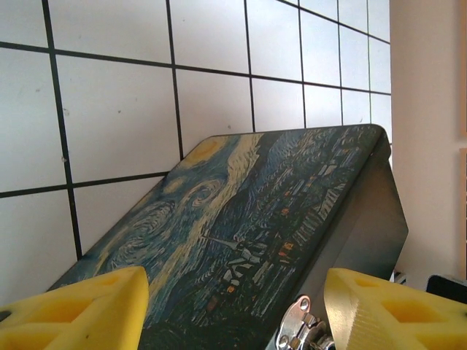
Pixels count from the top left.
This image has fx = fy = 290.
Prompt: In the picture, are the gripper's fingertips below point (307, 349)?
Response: No.

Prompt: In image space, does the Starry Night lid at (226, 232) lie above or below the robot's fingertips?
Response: Above.

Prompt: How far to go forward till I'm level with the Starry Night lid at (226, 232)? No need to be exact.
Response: Around 6cm.

